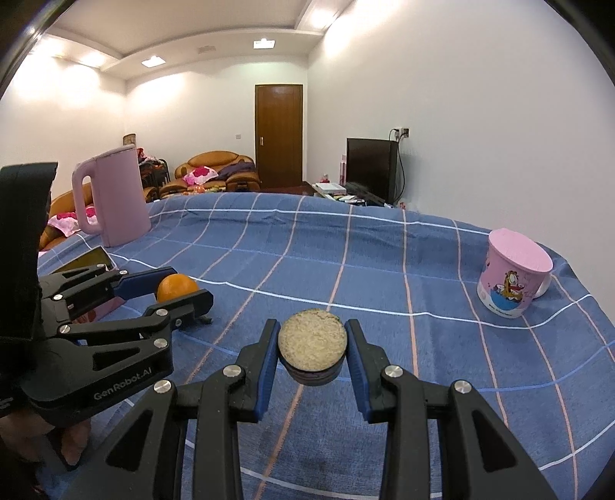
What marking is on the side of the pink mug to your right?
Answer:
A colorful cartoon cat picture
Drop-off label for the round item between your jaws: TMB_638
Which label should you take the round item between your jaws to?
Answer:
TMB_638
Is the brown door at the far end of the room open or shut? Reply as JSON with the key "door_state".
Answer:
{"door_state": "shut"}
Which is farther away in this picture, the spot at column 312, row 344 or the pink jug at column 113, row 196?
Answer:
The pink jug
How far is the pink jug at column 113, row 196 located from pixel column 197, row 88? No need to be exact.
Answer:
14 ft
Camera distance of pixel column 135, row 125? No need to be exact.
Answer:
10 ft
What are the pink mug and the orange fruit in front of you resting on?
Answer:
They are on a surface covered with a blue striped cloth.
